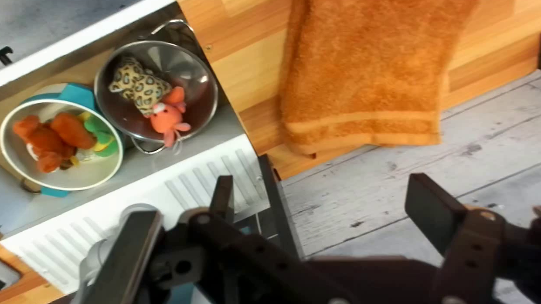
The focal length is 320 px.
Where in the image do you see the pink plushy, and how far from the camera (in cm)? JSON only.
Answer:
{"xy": [166, 119], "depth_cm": 38.3}

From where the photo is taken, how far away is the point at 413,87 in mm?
334

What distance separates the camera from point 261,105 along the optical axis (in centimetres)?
34.2

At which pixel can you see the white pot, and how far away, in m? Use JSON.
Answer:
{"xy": [93, 170], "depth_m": 0.407}

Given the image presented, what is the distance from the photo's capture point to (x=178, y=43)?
0.34 meters

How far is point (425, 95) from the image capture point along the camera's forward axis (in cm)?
33.8

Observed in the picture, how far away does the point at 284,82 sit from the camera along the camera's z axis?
12.89 inches

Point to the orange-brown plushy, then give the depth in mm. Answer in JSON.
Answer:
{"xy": [48, 140], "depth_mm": 347}

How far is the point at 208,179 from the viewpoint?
385 millimetres

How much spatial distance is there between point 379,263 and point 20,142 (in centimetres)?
42.5

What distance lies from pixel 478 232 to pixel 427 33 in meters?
0.26

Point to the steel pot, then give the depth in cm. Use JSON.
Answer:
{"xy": [194, 81], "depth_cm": 40.1}

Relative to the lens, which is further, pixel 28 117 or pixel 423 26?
pixel 28 117

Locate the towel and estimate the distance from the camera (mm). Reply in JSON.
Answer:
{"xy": [374, 68], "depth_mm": 316}

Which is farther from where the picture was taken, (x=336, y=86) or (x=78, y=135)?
(x=78, y=135)

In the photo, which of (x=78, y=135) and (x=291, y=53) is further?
(x=78, y=135)

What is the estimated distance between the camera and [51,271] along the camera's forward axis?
417mm

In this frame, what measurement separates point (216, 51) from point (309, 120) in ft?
0.37

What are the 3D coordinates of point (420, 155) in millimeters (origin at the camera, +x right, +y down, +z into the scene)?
(162, 4, 347)

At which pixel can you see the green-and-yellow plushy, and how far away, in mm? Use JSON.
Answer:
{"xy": [101, 133], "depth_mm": 386}

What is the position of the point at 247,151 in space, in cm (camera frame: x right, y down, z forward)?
(-2.7, -0.1, 37.2)

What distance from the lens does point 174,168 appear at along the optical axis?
0.37 m

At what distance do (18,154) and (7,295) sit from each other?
208 mm
